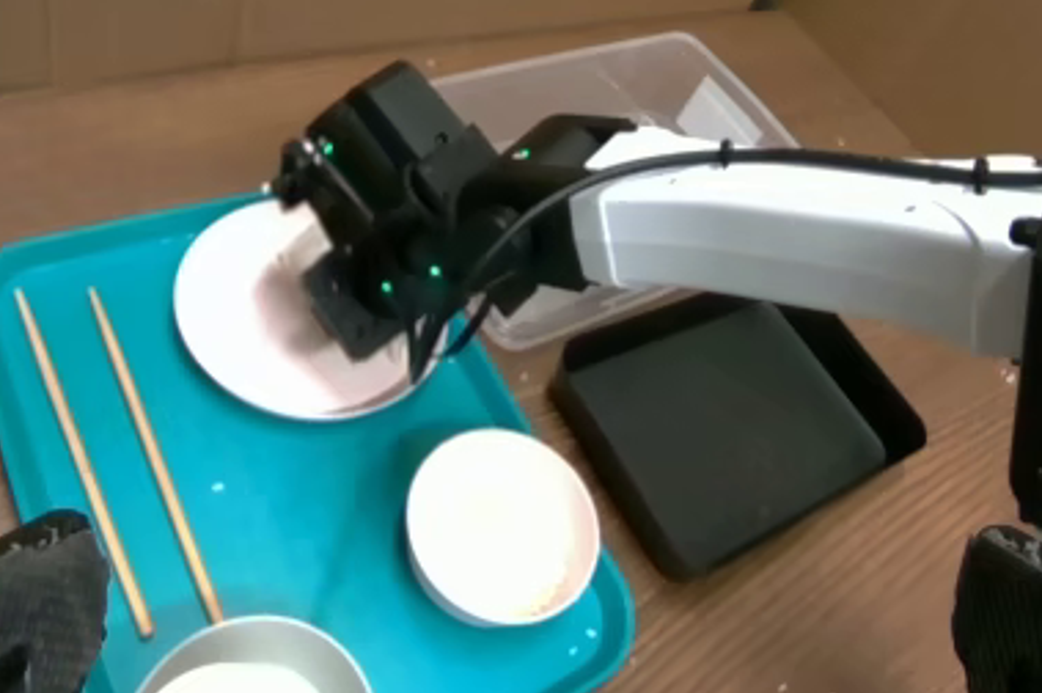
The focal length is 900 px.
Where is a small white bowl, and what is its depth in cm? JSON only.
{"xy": [504, 515], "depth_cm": 56.3}
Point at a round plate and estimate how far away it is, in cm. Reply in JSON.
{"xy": [265, 350], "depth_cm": 59.6}
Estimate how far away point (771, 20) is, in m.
1.131
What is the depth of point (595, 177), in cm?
38.1
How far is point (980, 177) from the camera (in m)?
0.328
